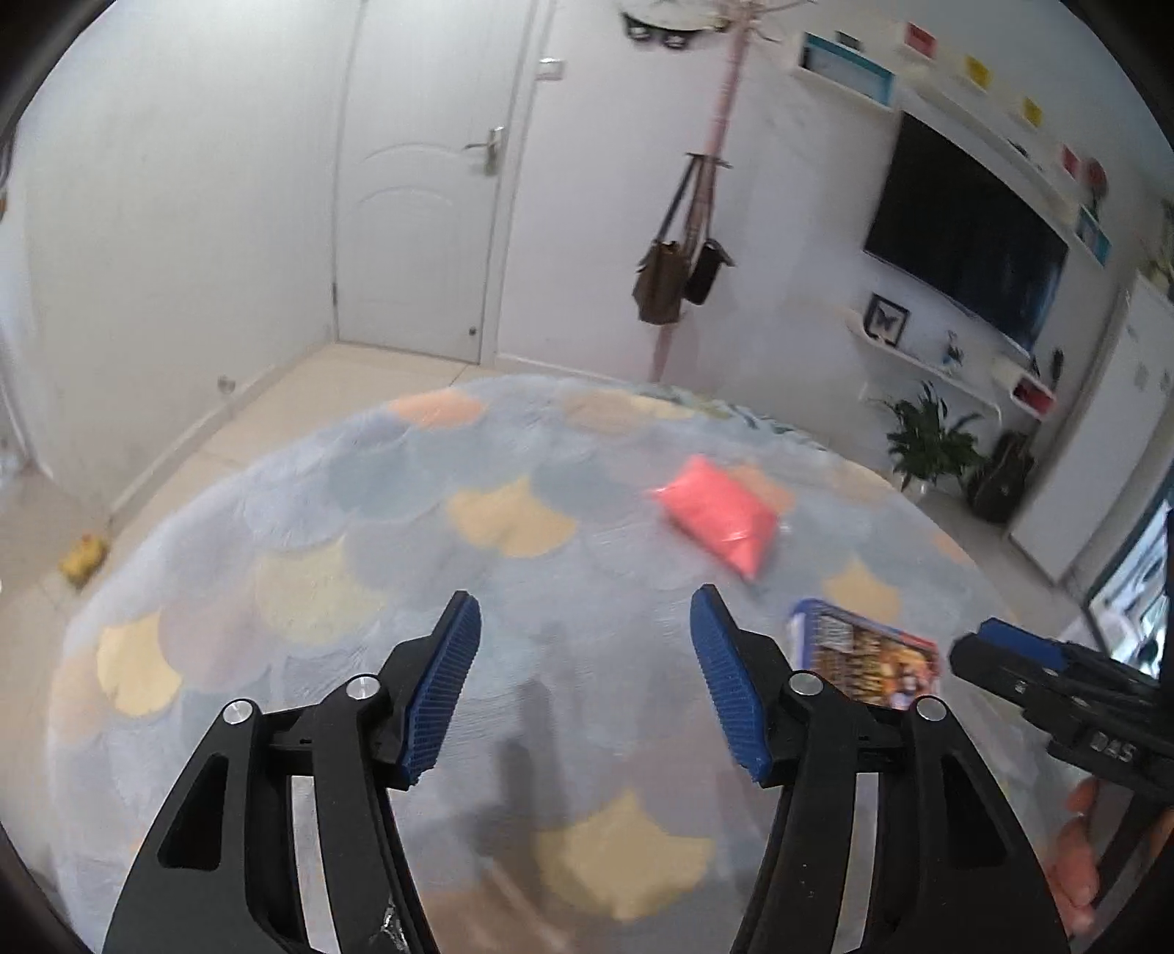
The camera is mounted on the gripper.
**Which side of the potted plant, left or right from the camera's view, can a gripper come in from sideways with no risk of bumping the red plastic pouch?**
right

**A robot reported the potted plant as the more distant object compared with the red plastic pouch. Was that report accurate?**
yes

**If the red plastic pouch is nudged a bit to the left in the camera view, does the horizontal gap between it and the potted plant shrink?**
no

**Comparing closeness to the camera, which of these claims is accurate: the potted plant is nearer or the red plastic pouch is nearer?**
the red plastic pouch is nearer

